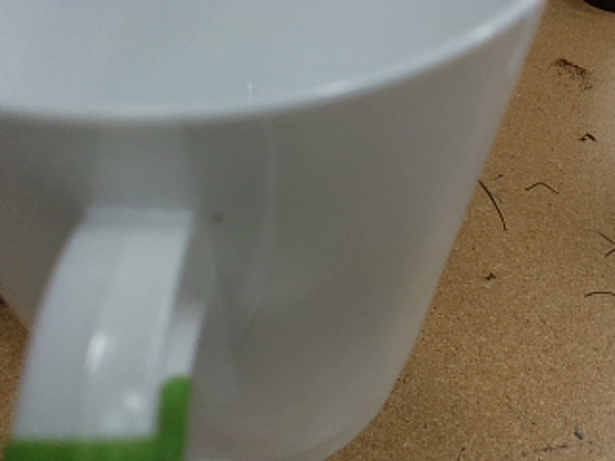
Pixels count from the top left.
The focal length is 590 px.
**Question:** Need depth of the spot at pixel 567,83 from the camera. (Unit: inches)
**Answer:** about 24 inches

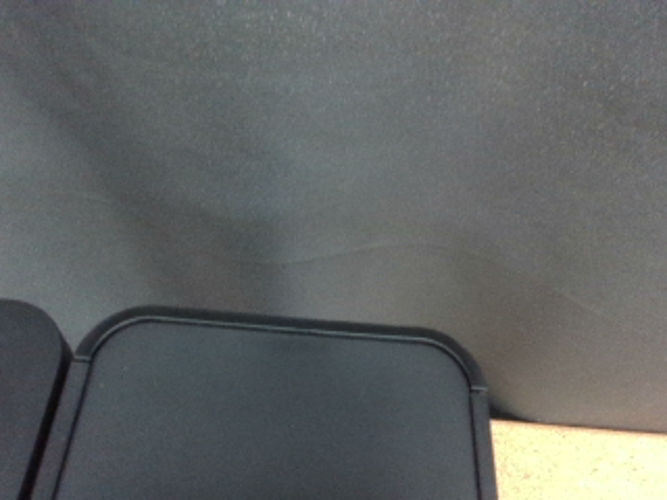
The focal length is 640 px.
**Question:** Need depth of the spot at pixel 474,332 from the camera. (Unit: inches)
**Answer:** about 16 inches

